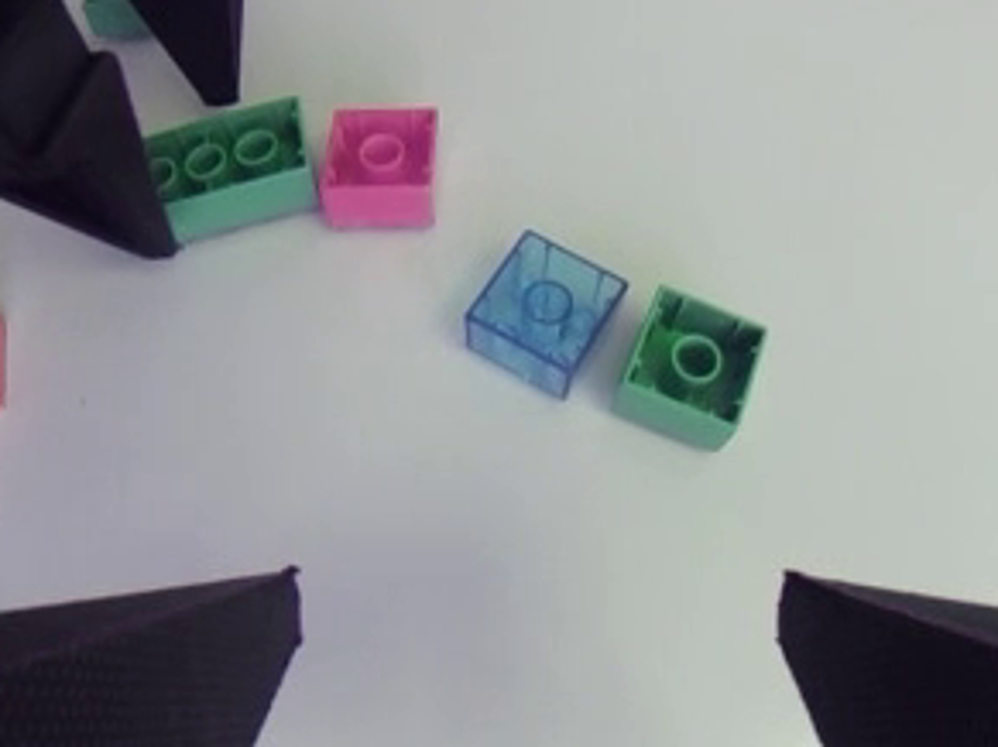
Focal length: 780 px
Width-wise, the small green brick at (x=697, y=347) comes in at 1.2 inches.
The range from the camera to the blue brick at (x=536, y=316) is 7.8 inches.
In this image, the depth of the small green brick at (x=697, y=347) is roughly 7.9 inches.
